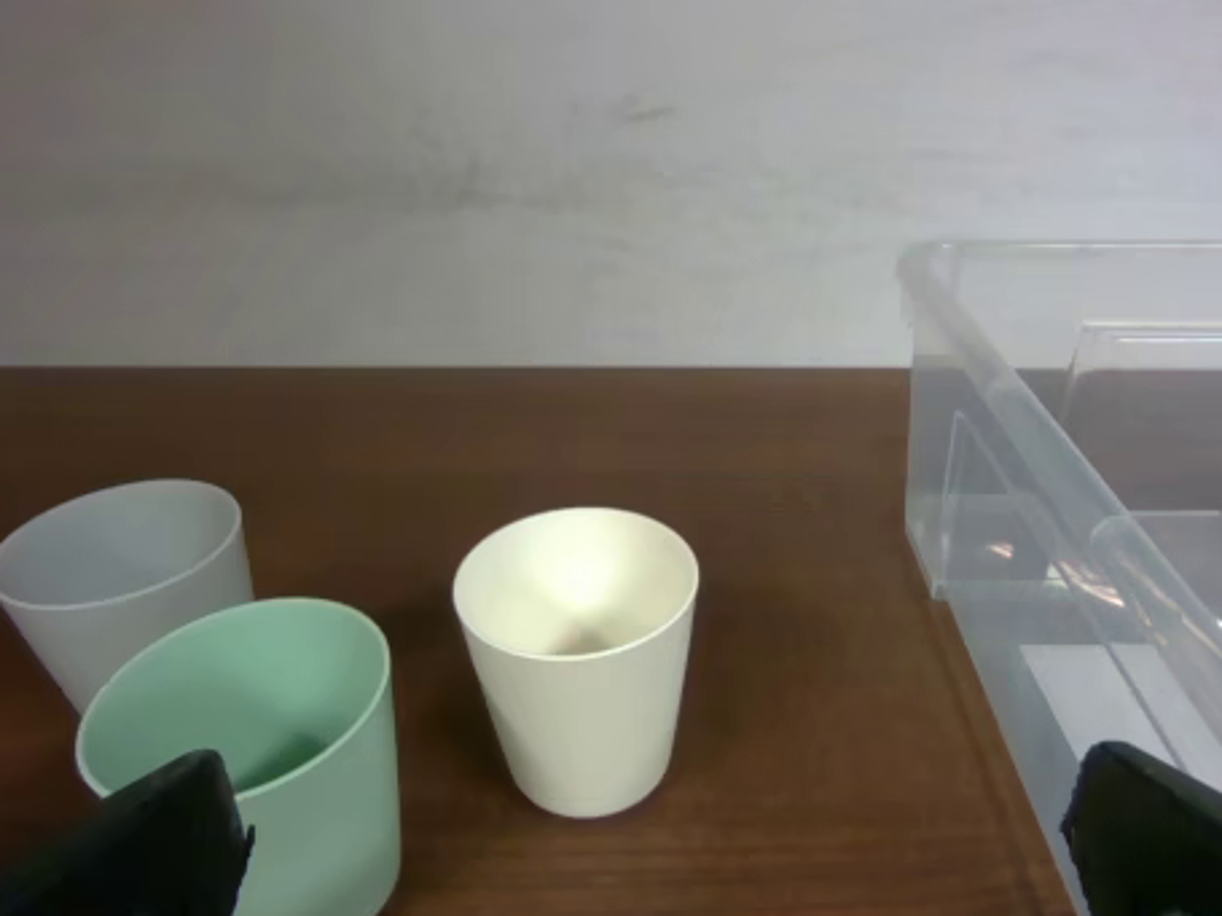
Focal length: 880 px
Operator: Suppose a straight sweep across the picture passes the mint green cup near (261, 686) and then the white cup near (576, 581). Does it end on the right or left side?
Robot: Right
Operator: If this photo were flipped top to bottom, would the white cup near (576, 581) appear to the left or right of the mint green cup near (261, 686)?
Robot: Right
